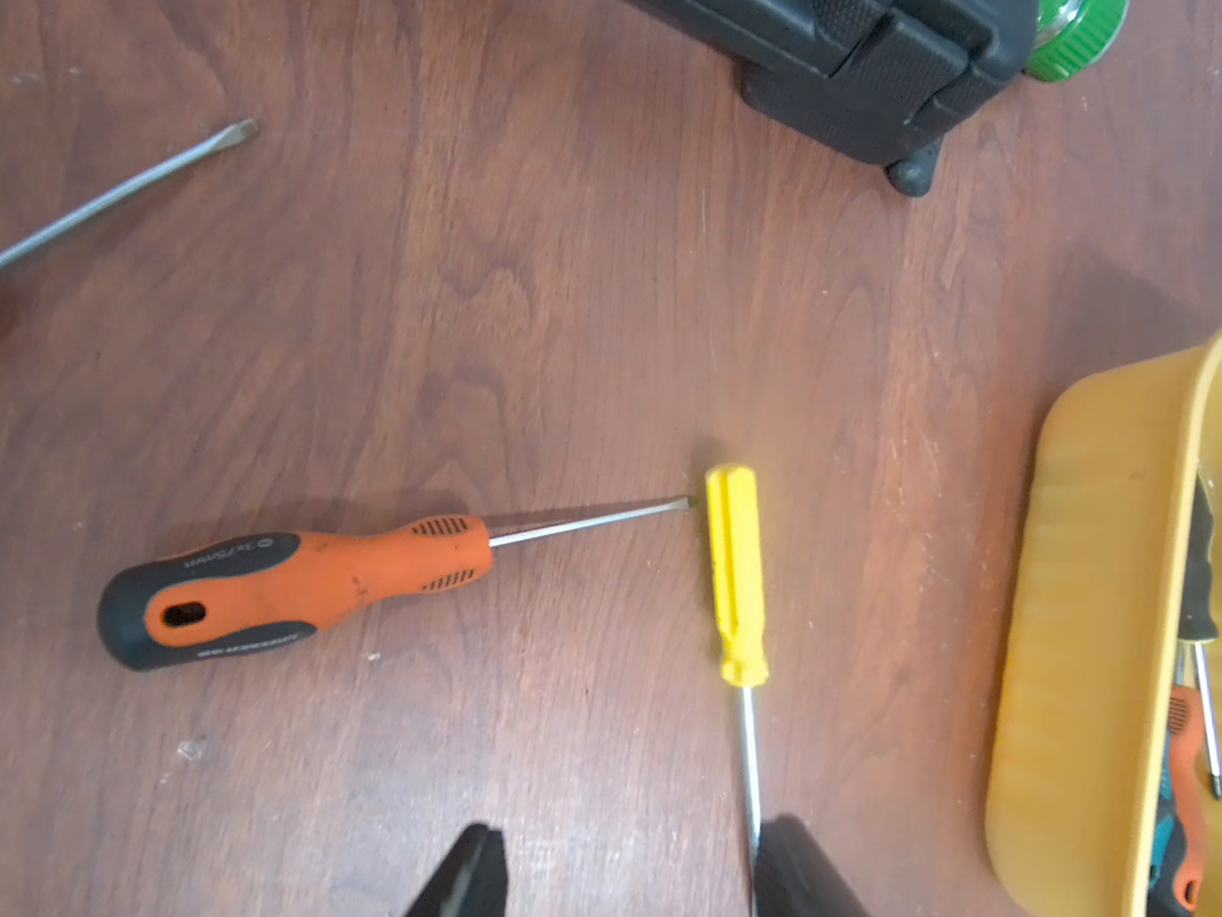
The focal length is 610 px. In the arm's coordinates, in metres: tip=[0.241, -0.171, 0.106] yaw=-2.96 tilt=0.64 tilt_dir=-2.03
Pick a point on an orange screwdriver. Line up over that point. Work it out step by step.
Orange screwdriver: at (307, 582)
Spot straight below the gripper: (505, 685)
Error right in the image ≈ -0.052 m
Error up in the image ≈ 0.034 m
Image right, in the arm's axes = (cos(yaw), sin(yaw)) = (cos(-2.96), sin(-2.96)) = (-0.984, -0.181)
Image up, in the arm's axes = (-sin(yaw), cos(yaw)) = (0.181, -0.984)
Move = error right × image right + error up × image up = -0.052 × (-0.984, -0.181) + 0.034 × (0.181, -0.984) = (0.057, -0.024) m
Target = tip + move = (0.241, -0.171) + (0.057, -0.024) = (0.298, -0.195) m
Distance to move = √(0.057² + (-0.024)²) = 0.062 m
Already lined up (within 0.02 m)? 0.062 ≥ 0.02, so no
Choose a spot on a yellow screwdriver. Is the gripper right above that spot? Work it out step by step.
Yellow screwdriver: at (735, 573)
Spot straight below the gripper: (505, 685)
Error right in the image ≈ 0.071 m
Error up in the image ≈ 0.030 m
Image right, in the arm's axes = (cos(yaw), sin(yaw)) = (cos(-2.96), sin(-2.96)) = (-0.984, -0.181)
Image up, in the arm's axes = (-sin(yaw), cos(yaw)) = (0.181, -0.984)
Move = error right × image right + error up × image up = 0.071 × (-0.984, -0.181) + 0.030 × (0.181, -0.984) = (-0.064, -0.042) m
Target = tip + move = (0.241, -0.171) + (-0.064, -0.042) = (0.177, -0.213) m
Distance to move = √((-0.064)² + (-0.042)²) = 0.077 m
Lined up (within 0.02 m)? 0.077 ≥ 0.02, so no
